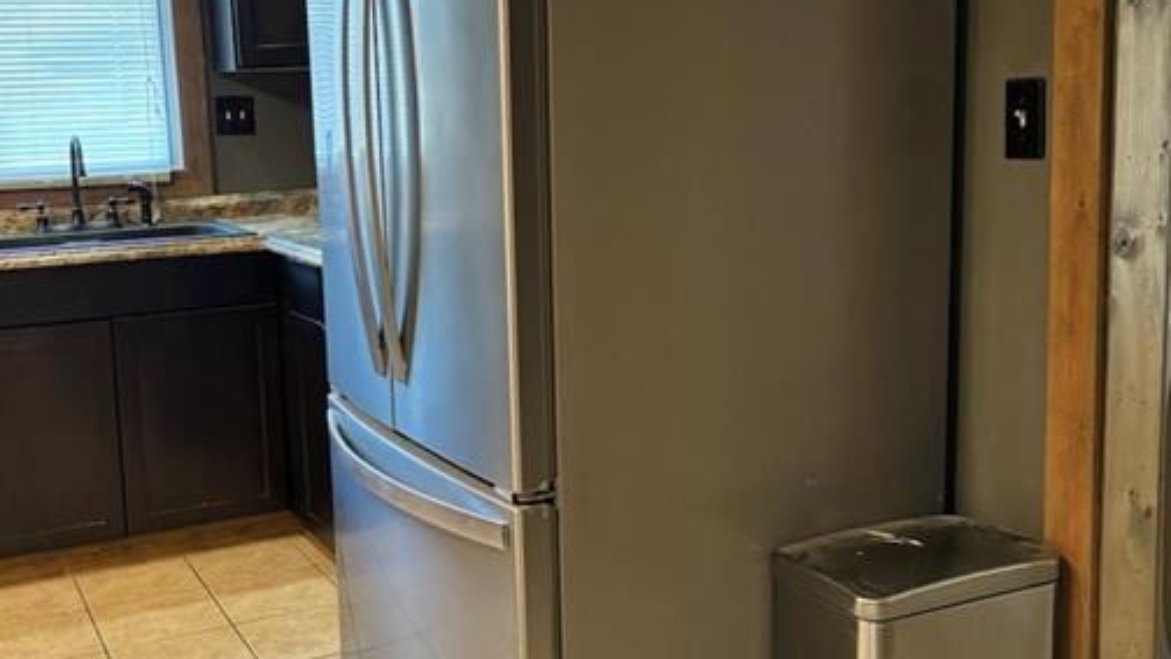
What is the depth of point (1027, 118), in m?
2.01
